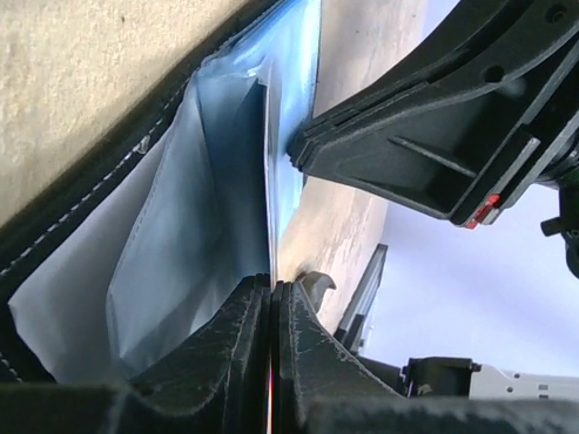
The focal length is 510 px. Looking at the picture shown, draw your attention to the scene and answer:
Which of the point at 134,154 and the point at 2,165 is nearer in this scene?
the point at 2,165

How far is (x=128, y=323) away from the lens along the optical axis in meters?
0.12

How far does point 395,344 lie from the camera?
862 mm

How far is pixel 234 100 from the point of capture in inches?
5.29

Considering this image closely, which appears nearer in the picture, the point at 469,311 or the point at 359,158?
the point at 359,158

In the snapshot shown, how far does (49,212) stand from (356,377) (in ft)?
0.20

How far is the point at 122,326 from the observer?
117 millimetres

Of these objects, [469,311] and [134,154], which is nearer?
[134,154]

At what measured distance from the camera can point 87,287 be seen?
10.4 cm

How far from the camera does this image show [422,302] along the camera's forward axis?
2.706 ft

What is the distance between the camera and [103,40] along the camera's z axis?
0.10 meters

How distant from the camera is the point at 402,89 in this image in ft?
0.65

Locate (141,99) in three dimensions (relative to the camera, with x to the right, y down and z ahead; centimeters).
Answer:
(-3.3, -2.6, 11.2)

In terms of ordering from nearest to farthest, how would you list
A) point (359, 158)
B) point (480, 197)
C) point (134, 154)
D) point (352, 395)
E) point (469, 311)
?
1. point (352, 395)
2. point (134, 154)
3. point (359, 158)
4. point (480, 197)
5. point (469, 311)

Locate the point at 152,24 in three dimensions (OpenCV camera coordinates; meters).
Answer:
(-0.030, -0.042, 0.109)

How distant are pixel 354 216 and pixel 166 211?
1.104 ft

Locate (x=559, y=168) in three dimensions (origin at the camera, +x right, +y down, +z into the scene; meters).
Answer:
(0.139, -0.025, 0.254)

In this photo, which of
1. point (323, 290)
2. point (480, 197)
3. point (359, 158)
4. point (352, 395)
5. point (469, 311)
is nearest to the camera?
point (352, 395)

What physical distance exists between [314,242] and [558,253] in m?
0.55

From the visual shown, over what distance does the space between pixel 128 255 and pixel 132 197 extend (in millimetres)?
13

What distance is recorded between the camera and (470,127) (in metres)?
0.21

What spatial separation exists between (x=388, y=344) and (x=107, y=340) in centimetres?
80.3

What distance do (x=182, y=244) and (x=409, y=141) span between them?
0.11 meters
